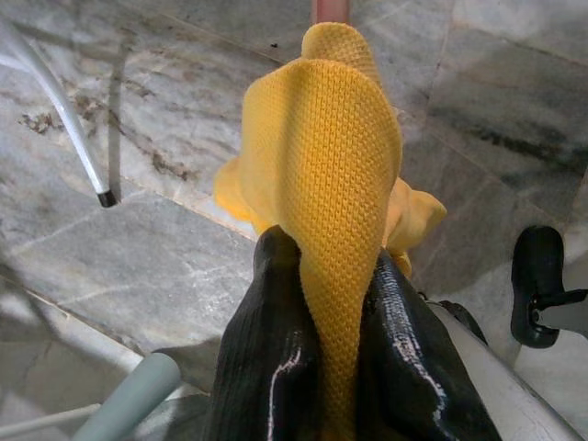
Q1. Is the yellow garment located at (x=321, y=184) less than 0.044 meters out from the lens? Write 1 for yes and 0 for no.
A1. 0

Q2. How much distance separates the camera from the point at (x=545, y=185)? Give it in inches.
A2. 24.1 inches.

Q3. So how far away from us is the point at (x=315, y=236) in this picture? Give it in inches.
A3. 2.4 inches.

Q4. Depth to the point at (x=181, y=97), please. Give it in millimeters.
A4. 692 millimeters.

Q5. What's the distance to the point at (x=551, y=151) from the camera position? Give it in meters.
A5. 0.610 meters.

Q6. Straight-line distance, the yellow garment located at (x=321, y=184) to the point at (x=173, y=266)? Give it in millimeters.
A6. 691 millimeters.

